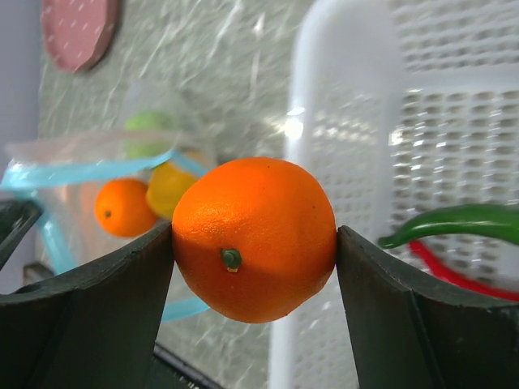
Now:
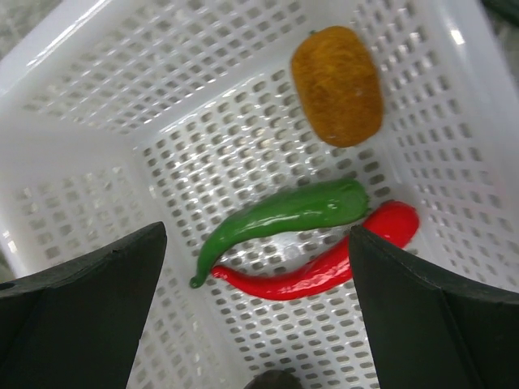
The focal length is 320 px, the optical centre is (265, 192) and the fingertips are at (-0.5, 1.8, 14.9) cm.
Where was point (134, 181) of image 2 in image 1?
[383, 119]
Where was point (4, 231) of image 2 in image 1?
[300, 106]
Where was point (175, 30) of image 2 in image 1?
out of view
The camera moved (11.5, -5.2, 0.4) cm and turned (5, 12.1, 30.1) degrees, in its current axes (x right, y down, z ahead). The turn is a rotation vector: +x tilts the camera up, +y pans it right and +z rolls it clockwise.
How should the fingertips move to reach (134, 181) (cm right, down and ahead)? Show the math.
Same point in image 1: (383, 119)
Lens distortion: small
With the camera's turn undone = (383, 119) rotated by (-5, -12.1, -30.1) degrees = (271, 120)
Shift in x = 271 - 134 = 137 px
Pixels from centre = 271 - 265 = 6 px
Depth = (focal length * move right - pixels from centre * move ahead) / shift = (320 * 11.5 - 6 * 0.4) / 137 = (3680 - 2.4) / 137 = 3677.6 / 137 = 26.8 cm
Right of the camera = (x - centre x) * depth / focal length = (134 - 265) * 26.8 / 320 = -11.0 cm
Down from the camera = (y - centre y) * depth / focal length = (181 - 192) * 26.8 / 320 = -0.9 cm
Offset = (right, down, depth) - fingertips = (-11.0, -0.9, 26.8) - (-0.5, 1.8, 14.9) = (-10.5, -2.7, 11.9) cm
Would closing now pinch that exact spot? no
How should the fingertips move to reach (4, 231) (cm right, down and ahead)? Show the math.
Same point in image 1: (300, 106)
Lens distortion: small
With the camera's turn undone = (300, 106) rotated by (-5, -12.1, -30.1) degrees = (195, 145)
Shift in x = 195 - 4 = 191 px
Pixels from centre = 195 - 265 = -70 px
Depth = (focal length * move right - pixels from centre * move ahead) / shift = (320 * 11.5 - (-70) * 0.4) / 191 = (3680 - (-28)) / 191 = 3708 / 191 = 19.4 cm
Right of the camera ≈ -16.1 cm
Down from the camera ≈ 2.4 cm
Offset = (right, down, depth) - fingertips = (-16.1, 2.4, 19.4) - (-0.5, 1.8, 14.9) = (-15.6, 0.6, 4.5) cm
Would closing now pinch that exact spot? no
